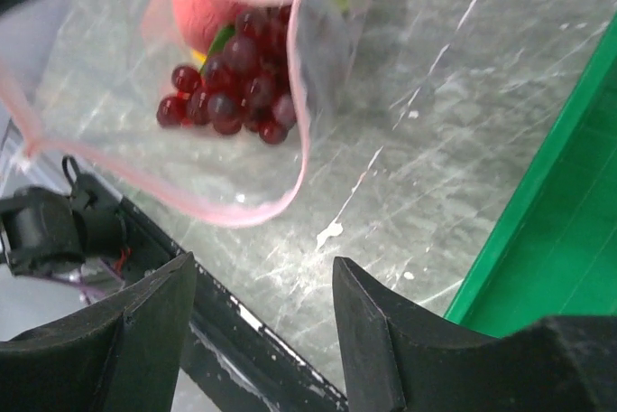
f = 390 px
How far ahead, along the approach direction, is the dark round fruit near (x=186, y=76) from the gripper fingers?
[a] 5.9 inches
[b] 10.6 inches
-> a
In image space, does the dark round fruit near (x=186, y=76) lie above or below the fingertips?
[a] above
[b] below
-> a
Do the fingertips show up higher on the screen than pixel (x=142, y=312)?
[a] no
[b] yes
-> b
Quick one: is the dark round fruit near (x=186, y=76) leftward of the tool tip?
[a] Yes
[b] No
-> a
